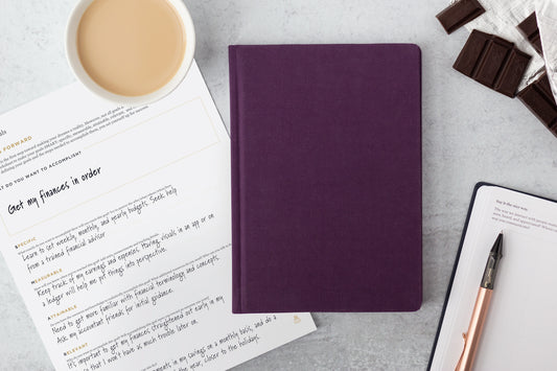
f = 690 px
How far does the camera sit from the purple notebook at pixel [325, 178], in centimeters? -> 55.1 centimeters.
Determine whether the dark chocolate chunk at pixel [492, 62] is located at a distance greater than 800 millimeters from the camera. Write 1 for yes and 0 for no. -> 0
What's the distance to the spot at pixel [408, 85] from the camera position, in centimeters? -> I'd estimate 55.0 centimeters.
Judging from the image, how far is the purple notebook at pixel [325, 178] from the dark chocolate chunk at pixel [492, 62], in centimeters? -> It comes to 16.3 centimeters.
